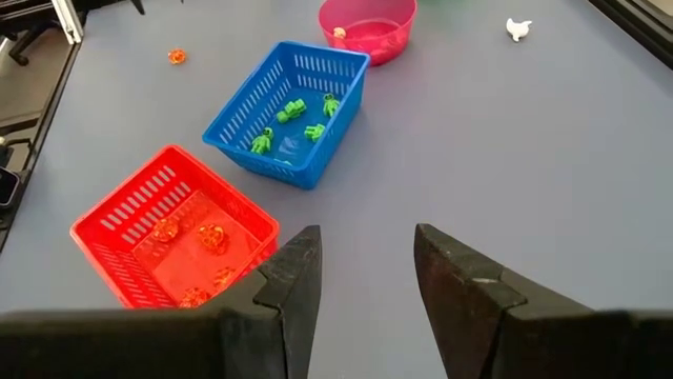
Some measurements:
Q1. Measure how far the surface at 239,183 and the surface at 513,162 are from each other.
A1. 0.268m

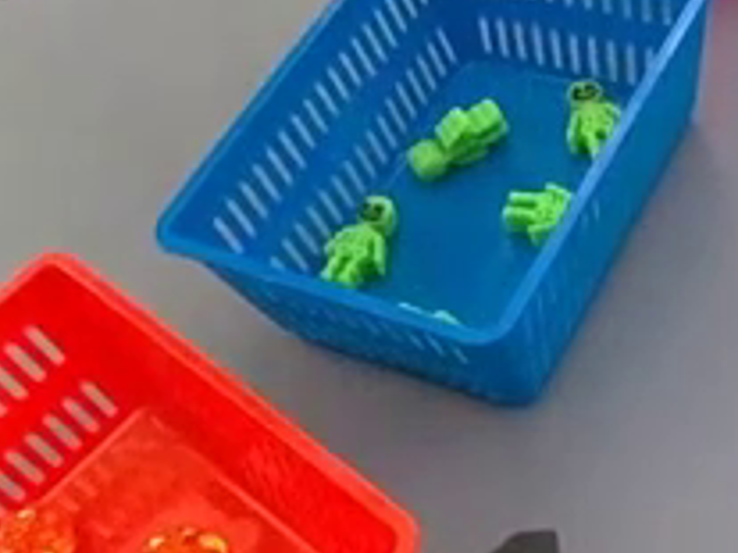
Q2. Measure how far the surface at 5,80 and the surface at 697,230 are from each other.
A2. 0.296m

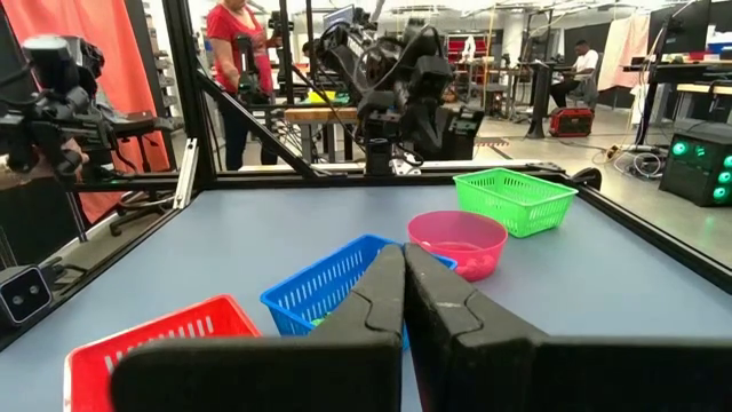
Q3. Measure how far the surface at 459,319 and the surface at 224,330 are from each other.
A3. 0.288m

